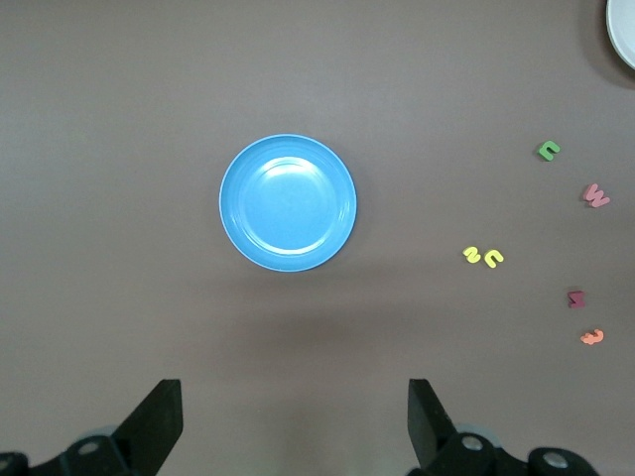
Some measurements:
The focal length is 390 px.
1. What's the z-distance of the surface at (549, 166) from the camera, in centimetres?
55.6 cm
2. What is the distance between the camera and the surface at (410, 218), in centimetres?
57.4 cm
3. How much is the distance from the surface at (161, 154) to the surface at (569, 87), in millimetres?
595 mm
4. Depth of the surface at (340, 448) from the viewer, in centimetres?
63.7 cm
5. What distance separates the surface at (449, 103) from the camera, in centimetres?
54.6 cm
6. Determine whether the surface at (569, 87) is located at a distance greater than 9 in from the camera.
yes
